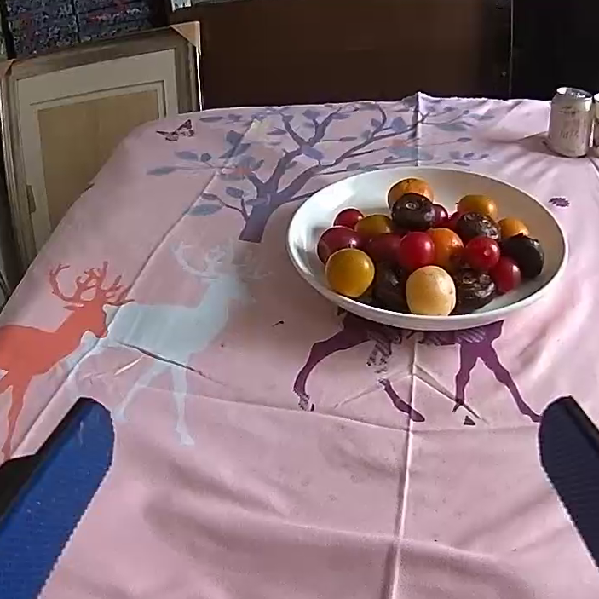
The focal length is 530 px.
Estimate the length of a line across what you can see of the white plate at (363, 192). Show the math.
True span ≈ 25.4 cm
Edges: (288, 249), (566, 249)
Apparent span = 566 − 288 = 278 px
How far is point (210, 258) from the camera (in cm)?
50.8
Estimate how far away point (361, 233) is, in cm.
47.5
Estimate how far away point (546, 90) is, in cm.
132.2
